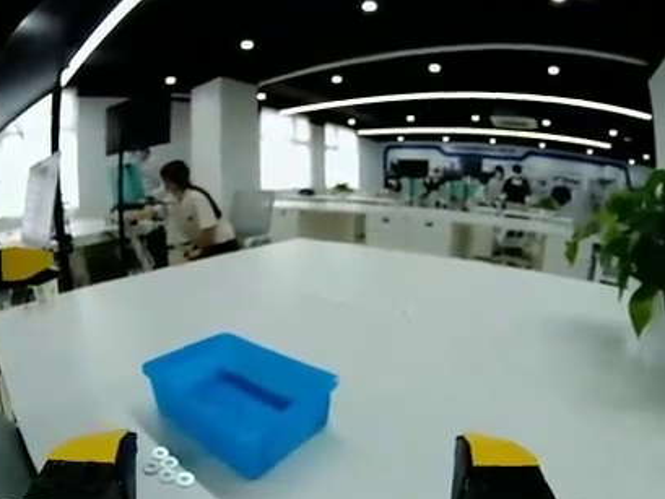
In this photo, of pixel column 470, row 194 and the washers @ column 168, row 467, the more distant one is pixel column 470, row 194.
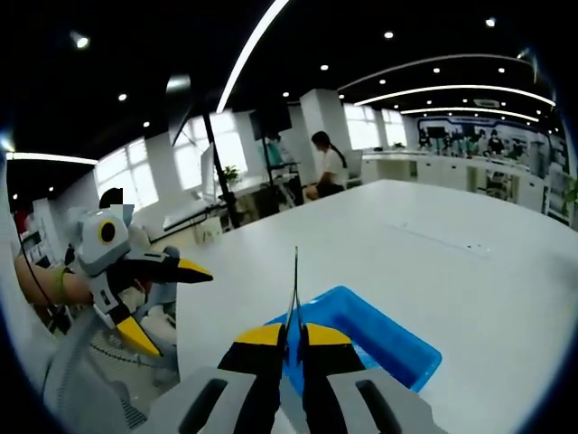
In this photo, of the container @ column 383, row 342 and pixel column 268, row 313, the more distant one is pixel column 268, row 313.
